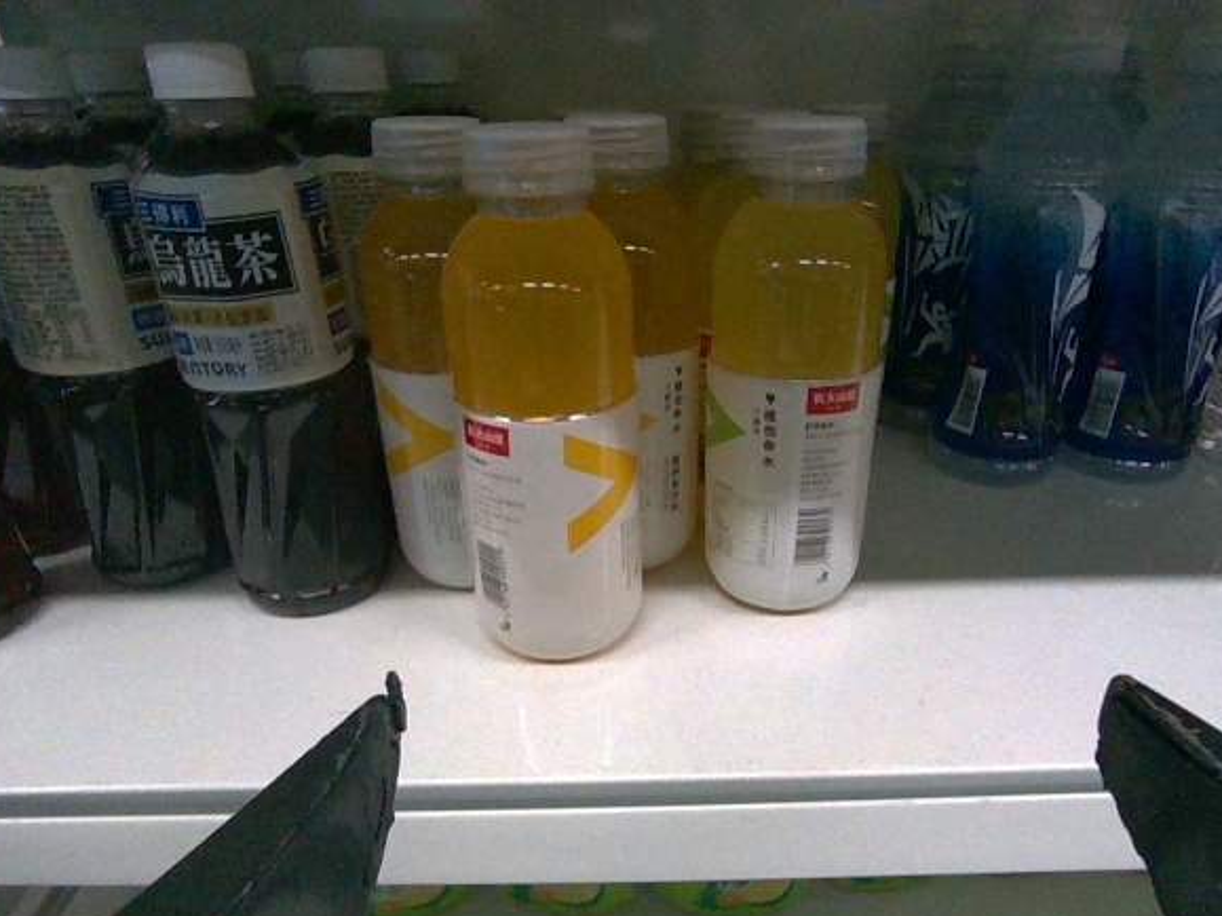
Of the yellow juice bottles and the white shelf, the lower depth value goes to the yellow juice bottles.
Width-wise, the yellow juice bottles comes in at 61 millimetres.
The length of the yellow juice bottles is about 183 millimetres.
